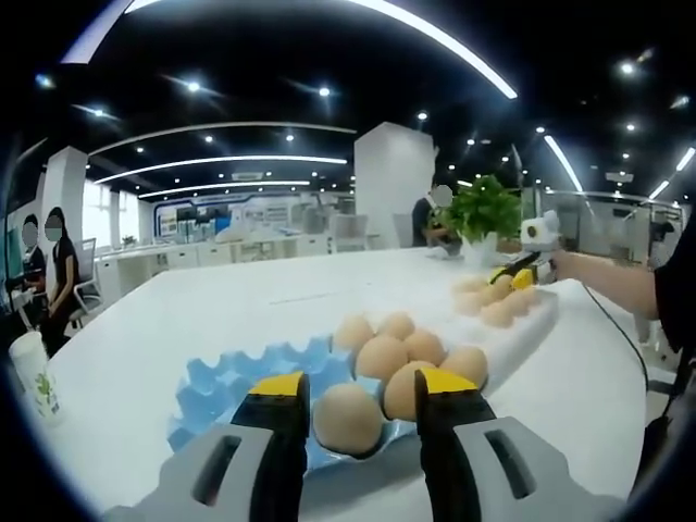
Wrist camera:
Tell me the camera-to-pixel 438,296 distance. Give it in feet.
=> 1.2 ft.
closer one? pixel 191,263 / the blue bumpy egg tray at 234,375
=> The blue bumpy egg tray at 234,375.
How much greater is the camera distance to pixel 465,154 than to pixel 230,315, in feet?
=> 12.0 ft.
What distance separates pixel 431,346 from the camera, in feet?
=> 0.6 ft.
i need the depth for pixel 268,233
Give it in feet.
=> 10.4 ft.
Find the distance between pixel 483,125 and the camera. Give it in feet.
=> 10.1 ft.
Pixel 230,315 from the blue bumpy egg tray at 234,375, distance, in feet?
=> 0.8 ft.
